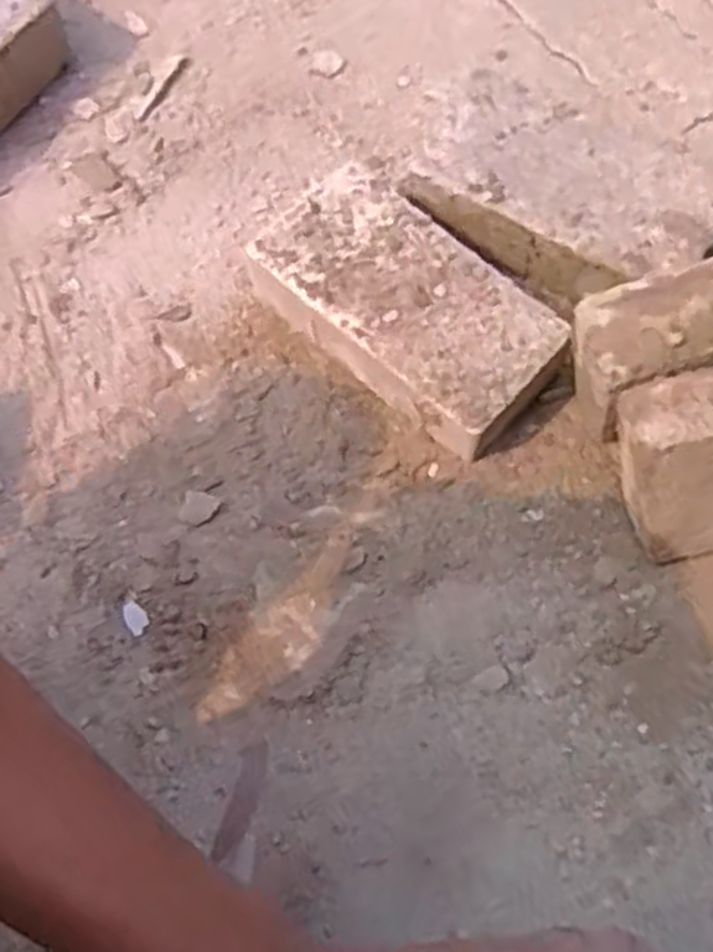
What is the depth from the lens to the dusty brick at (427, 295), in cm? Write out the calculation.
Edges: (279, 211), (527, 405)
Physical size across the view ≈ 22.3 cm
Size in the image = √((527 − 279)² + (405 − 211)²) = 315 px
Focal length ≈ 910 px
Depth = focal length × physical size ÷ size in the image = 910 × 22.3 ÷ 315 = 64.4 cm
